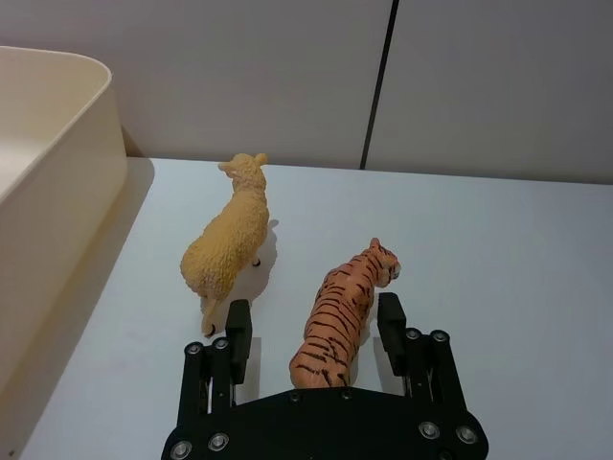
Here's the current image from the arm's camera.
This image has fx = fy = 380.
(1) Report the depth value at the matte yellow sheep toy at (229, 253). Reply in plain English.
Solution: About 17.4 cm from the camera.
(2) Which is closer: the surface at (579, 378), the surface at (156, 173)? Reply in plain English.
Solution: The surface at (579, 378) is closest.
(3) Check whether the distance from the camera to the surface at (69, 375) is below 8 cm.
Solution: no
(4) what is the distance from camera to the surface at (228, 232) minus the distance to the surface at (359, 424)
Reply in plain English.
Solution: Around 7.4 cm deeper.
